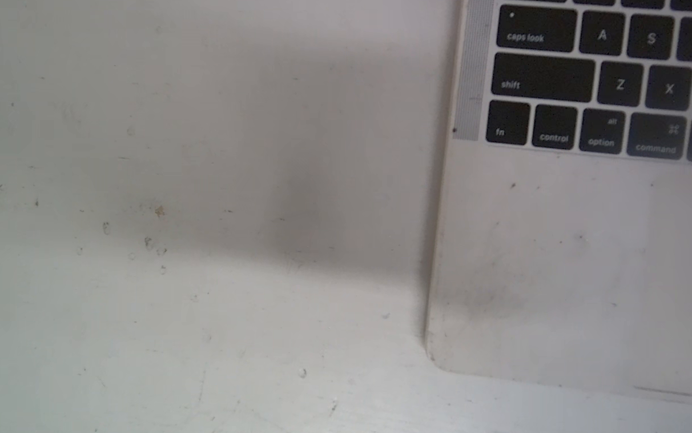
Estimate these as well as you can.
Compute the depth of point (664, 63) in camera coordinates. Reply in plain English.
Maybe 17.5 cm.

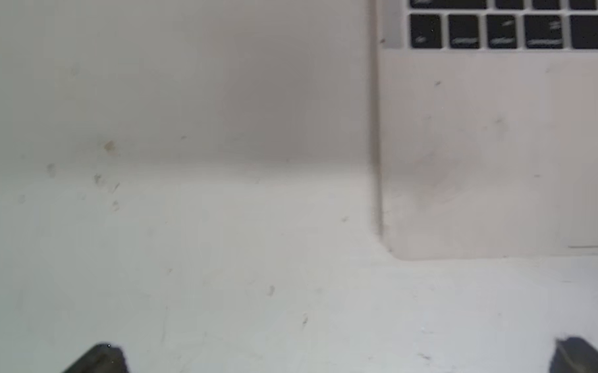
Compute the depth of point (56, 350) in camera coordinates. Reply in plain English.
Maybe 22.0 cm.

